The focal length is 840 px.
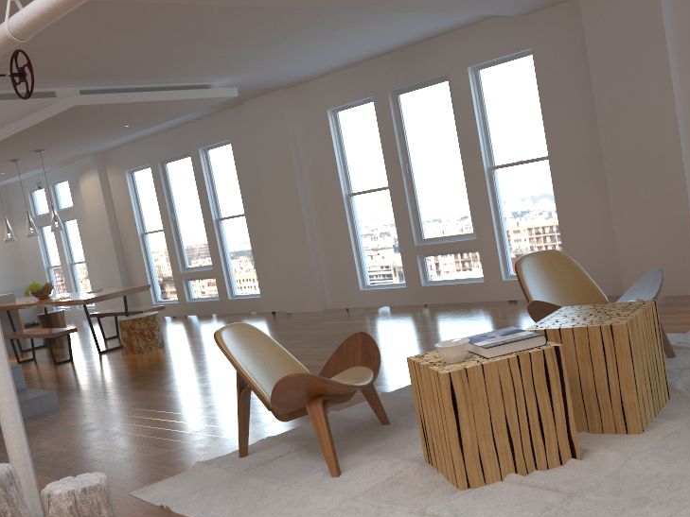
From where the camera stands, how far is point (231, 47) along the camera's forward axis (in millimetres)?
7128

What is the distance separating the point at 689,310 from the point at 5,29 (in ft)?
16.4

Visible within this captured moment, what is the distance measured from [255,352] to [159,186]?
27.8 feet

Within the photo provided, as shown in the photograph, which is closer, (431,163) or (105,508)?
(105,508)

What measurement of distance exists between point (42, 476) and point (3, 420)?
3.59ft

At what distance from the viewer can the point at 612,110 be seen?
279 inches

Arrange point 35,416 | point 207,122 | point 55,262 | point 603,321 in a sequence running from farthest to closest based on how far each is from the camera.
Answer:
point 55,262
point 207,122
point 35,416
point 603,321

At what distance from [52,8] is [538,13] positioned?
5.27 metres

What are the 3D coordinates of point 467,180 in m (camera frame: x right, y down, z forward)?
(1.23, -0.79, 8.47)

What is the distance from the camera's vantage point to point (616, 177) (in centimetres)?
717

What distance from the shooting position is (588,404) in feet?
12.7

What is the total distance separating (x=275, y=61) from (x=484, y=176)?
7.60ft

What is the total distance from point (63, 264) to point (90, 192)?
2103mm

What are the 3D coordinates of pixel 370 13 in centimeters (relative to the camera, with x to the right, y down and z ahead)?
(21, -196, 678)

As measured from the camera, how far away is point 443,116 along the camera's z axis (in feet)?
28.3

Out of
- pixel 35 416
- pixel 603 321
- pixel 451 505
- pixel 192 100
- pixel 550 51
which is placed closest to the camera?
pixel 451 505

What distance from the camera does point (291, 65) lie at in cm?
855

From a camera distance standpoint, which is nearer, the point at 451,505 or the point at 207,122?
the point at 451,505

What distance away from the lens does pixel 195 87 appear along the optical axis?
28.1 ft

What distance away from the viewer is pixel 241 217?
11386mm

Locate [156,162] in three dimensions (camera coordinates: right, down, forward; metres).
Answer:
(-2.77, -1.42, 12.49)

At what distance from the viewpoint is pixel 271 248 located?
10934 mm

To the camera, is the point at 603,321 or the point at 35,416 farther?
the point at 35,416
